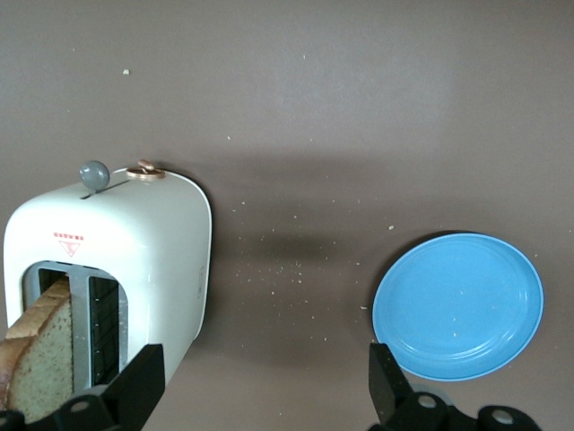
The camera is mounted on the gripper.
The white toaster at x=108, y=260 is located 169 millimetres from the end effector's fingertips.
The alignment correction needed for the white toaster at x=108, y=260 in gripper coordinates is 130 millimetres left and 21 millimetres up.
